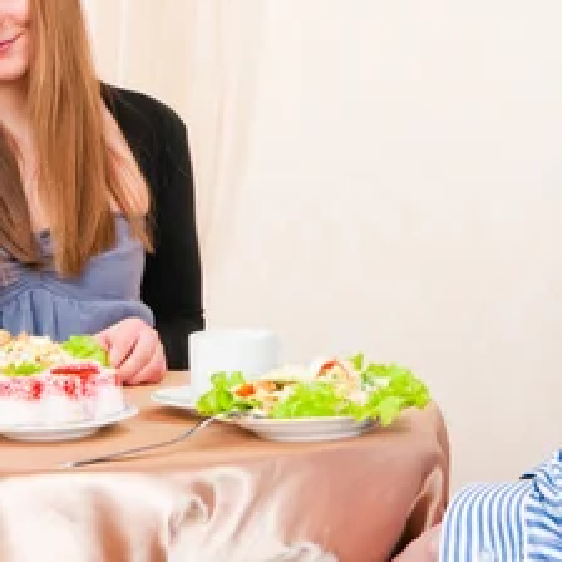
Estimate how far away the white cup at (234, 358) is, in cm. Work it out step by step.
Edge pixels: (188, 362), (279, 362)
Actual size ~ 10.3 cm
Size in pixels = 279 - 188 = 91 px
Focal length ~ 1530 px
Distance from the camera = focal length * actual size / size in pixels = 1530 * 10.3 / 91 = 173.2 cm
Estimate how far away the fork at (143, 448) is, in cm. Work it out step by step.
Edge pixels: (74, 467), (233, 414)
Actual size ~ 17.1 cm
Size in pixels = sqrt((233 - 74)**2 + (467 - 414)**2) = 168 px
Distance from the camera = focal length * actual size / size in pixels = 1530 * 17.1 / 168 = 155.7 cm
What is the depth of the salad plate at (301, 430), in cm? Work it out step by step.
Edge pixels: (228, 424), (374, 426)
Actual size ~ 15.4 cm
Size in pixels = sqrt((374 - 228)**2 + (426 - 424)**2) = 146 px
Distance from the camera = focal length * actual size / size in pixels = 1530 * 15.4 / 146 = 161.4 cm
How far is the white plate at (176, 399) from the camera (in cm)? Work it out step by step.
Edge pixels: (150, 398), (195, 398)
Actual size ~ 5.2 cm
Size in pixels = 195 - 150 = 45 px
Distance from the camera = focal length * actual size / size in pixels = 1530 * 5.2 / 45 = 176.8 cm
